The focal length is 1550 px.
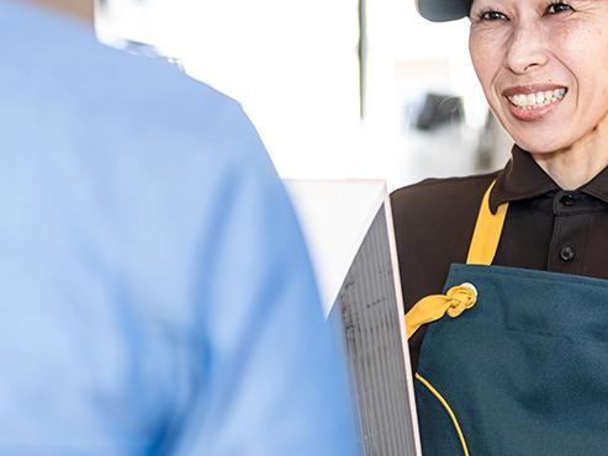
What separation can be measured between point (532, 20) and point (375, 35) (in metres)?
4.18

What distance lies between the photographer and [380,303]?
1.45 metres

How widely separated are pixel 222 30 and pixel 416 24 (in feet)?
2.74

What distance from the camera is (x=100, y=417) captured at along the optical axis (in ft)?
2.30

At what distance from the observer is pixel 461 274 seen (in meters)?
1.80

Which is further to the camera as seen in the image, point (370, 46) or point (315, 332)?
point (370, 46)

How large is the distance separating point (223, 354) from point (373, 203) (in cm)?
69

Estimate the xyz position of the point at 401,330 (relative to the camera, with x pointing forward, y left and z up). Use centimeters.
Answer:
(147, -9, -10)

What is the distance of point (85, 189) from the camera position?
2.30ft

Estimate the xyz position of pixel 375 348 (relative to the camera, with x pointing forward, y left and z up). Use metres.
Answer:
(1.45, -0.07, -0.11)

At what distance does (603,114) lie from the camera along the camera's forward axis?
1.83 metres

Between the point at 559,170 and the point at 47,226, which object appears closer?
the point at 47,226

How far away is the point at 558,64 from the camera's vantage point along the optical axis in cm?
178

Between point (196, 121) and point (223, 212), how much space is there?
1.8 inches

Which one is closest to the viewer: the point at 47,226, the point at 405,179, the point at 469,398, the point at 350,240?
the point at 47,226

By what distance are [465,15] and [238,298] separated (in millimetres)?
1279

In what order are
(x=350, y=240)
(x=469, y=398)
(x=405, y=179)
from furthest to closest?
1. (x=405, y=179)
2. (x=469, y=398)
3. (x=350, y=240)

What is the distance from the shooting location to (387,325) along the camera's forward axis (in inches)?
57.4

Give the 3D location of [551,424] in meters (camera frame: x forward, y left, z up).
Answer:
(1.71, -0.27, -0.22)

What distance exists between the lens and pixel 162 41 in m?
6.09

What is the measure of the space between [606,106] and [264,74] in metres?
4.47

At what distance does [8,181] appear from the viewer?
2.30 feet
